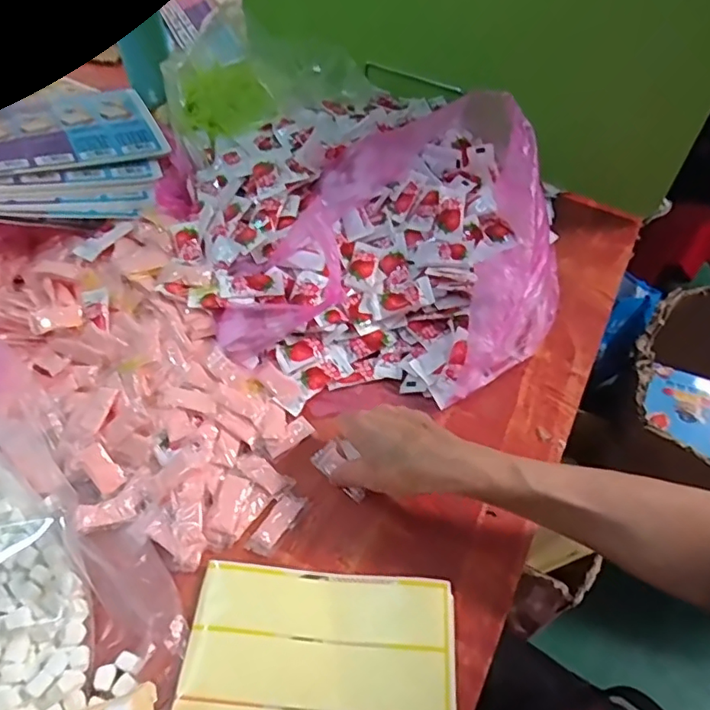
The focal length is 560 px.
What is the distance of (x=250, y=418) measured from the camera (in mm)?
468

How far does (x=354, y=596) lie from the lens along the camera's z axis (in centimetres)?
39.1

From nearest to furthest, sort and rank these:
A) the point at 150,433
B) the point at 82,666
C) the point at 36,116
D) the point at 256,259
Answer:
the point at 82,666, the point at 150,433, the point at 256,259, the point at 36,116

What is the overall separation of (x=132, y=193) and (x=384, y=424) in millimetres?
372

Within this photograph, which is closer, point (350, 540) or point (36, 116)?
point (350, 540)

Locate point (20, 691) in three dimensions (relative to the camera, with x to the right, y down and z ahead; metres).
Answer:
(-0.204, 0.206, 0.342)

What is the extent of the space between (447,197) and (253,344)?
240 millimetres

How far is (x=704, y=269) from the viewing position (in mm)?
1555

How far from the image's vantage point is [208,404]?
46.3cm

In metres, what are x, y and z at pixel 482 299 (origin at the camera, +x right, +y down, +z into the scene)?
(0.112, -0.048, 0.489)

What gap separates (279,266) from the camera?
0.536 meters

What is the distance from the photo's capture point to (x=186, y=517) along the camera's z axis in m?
0.412

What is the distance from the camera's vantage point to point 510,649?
1.773 feet

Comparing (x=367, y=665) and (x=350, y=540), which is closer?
(x=367, y=665)

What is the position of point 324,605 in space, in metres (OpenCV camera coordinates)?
(-0.021, 0.174, 0.390)

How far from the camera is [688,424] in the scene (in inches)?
36.99

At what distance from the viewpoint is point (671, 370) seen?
101.7cm

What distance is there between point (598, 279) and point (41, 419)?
1.793 ft

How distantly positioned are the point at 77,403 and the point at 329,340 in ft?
0.727

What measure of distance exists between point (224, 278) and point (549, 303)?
309mm

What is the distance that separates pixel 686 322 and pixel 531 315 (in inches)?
29.77

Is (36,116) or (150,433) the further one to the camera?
(36,116)

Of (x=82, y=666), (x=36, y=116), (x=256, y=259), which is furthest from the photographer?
(x=36, y=116)
